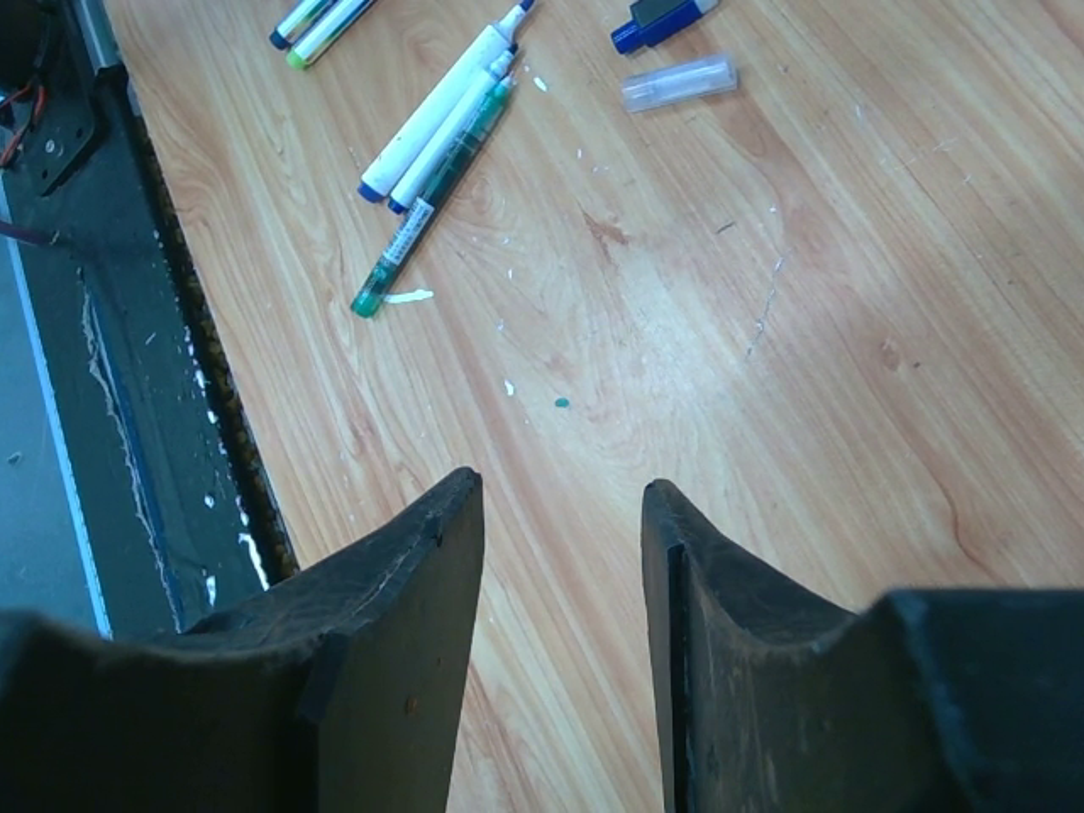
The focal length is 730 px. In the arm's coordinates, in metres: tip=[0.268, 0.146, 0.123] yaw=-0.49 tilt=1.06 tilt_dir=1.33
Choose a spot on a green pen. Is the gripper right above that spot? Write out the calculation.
Green pen: pixel (449, 173)
Spot straight below the gripper: (708, 491)
Offset right in the image: about -0.107 m
Offset up in the image: about 0.135 m
Image right, in the arm's axes = (cos(yaw), sin(yaw)) = (cos(-0.49), sin(-0.49)) = (0.882, -0.471)
Image up, in the arm's axes = (-sin(yaw), cos(yaw)) = (0.471, 0.882)
Move = offset right * image right + offset up * image up = -0.107 * (0.882, -0.471) + 0.135 * (0.471, 0.882) = (-0.031, 0.169) m
New position = tip + move = (0.268, 0.146) + (-0.031, 0.169) = (0.237, 0.315) m
Length of the move = sqrt((-0.031)^2 + 0.169^2) = 0.172 m
Lined up (within 0.02 m)? 0.172 >= 0.02, so no
